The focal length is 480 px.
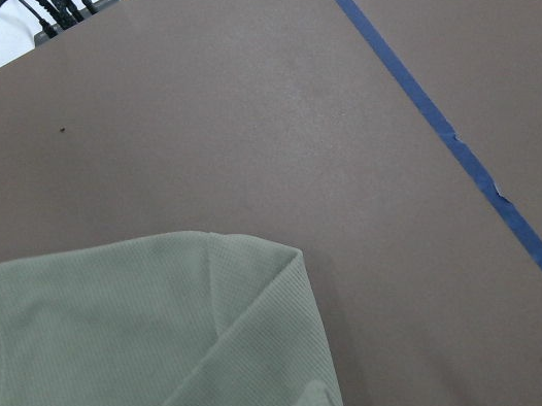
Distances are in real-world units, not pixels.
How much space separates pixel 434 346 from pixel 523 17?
0.220 metres

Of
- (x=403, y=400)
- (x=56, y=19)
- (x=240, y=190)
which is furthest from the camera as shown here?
(x=56, y=19)

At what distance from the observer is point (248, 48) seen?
33.2 cm

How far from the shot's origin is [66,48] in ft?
1.174

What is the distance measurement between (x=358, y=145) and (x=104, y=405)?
8.30 inches

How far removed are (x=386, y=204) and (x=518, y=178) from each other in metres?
0.077

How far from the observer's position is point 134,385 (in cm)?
26.9

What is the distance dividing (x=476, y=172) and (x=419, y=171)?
32mm

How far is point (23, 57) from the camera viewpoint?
0.362m

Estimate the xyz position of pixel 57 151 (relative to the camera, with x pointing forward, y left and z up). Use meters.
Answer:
(0.330, 0.147, 0.035)

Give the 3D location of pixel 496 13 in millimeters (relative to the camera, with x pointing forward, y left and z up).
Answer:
(310, -149, 125)

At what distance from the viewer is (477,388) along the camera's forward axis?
243 millimetres

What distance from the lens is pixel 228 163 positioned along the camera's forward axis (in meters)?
0.307

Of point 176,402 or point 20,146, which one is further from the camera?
point 20,146

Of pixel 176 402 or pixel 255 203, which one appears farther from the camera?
pixel 255 203

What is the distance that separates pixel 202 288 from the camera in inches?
11.14

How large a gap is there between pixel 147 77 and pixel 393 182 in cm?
18.5

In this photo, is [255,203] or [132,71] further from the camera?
[132,71]

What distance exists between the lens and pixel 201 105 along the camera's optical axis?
0.324 m

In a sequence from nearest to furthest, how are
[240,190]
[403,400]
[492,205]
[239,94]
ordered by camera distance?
1. [403,400]
2. [492,205]
3. [240,190]
4. [239,94]

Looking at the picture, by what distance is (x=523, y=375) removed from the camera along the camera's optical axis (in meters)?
0.241

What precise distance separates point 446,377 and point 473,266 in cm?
6.1

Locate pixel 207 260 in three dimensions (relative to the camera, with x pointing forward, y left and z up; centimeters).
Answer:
(28.7, 3.8, -3.4)
